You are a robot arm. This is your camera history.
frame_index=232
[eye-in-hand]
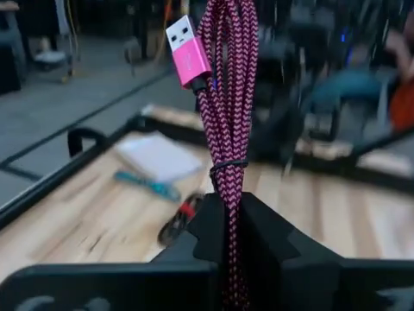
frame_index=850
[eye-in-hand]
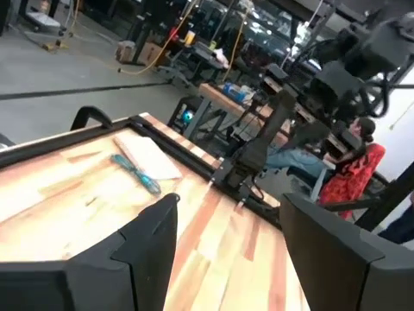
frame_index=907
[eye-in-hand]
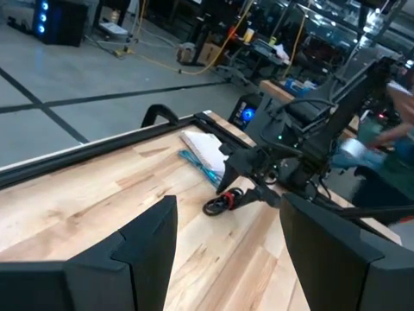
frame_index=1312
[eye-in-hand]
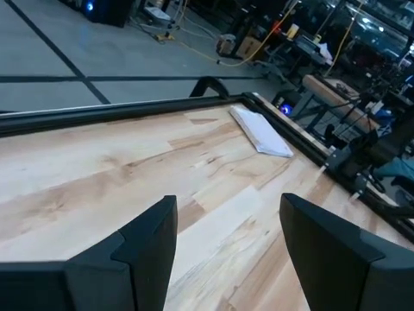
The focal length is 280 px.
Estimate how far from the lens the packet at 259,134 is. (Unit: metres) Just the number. 0.72
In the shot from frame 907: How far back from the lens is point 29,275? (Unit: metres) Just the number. 0.03
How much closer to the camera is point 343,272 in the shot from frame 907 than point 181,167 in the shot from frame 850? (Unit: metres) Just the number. 0.78
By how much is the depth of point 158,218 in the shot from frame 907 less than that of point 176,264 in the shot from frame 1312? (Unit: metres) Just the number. 0.25
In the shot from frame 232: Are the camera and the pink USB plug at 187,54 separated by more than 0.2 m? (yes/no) No
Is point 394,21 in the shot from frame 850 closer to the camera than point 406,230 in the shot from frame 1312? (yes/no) Yes
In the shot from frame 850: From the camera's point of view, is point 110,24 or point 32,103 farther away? point 110,24
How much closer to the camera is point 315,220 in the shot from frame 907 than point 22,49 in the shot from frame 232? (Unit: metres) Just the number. 3.19
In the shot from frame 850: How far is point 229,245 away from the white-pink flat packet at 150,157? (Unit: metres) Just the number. 0.31
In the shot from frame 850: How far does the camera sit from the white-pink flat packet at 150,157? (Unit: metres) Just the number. 0.76
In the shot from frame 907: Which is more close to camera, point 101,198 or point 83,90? point 101,198
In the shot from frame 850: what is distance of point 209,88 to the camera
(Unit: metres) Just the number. 2.12
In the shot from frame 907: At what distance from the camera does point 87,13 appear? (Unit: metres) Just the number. 3.18
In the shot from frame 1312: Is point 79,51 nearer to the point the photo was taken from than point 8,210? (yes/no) No
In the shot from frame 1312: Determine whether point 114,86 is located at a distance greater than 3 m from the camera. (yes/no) No
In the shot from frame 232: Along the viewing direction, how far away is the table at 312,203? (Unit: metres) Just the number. 0.57
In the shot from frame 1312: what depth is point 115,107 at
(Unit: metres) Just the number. 0.50
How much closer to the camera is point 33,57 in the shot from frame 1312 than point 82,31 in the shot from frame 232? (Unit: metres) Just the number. 3.21
